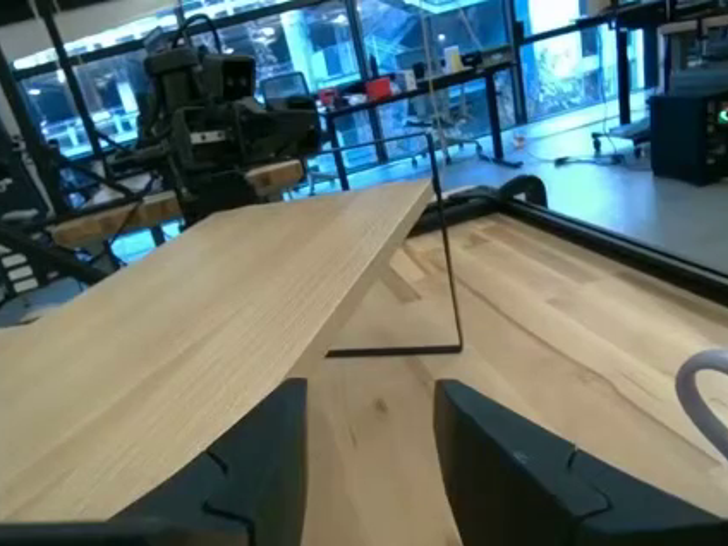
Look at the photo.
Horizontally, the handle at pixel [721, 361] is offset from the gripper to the right.
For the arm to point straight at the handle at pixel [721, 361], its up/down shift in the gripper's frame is 4.7 cm down.
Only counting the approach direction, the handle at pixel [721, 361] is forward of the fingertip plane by 11.6 cm.
